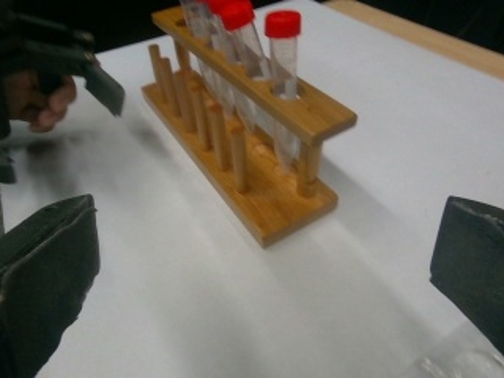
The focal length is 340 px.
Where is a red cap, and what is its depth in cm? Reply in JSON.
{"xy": [282, 19], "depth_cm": 18.9}
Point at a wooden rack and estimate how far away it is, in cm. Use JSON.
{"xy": [277, 197], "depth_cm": 25.4}
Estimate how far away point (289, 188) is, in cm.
25.9
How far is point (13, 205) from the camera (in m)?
0.287
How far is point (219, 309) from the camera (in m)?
0.213
